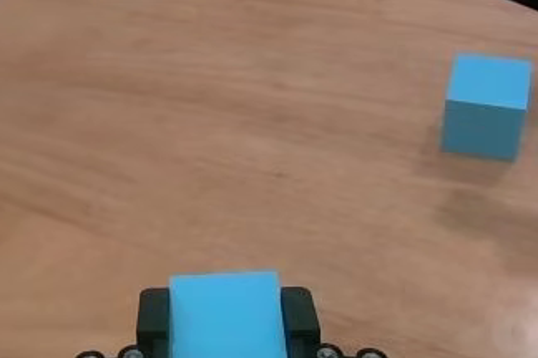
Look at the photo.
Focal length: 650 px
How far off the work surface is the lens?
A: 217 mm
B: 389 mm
A
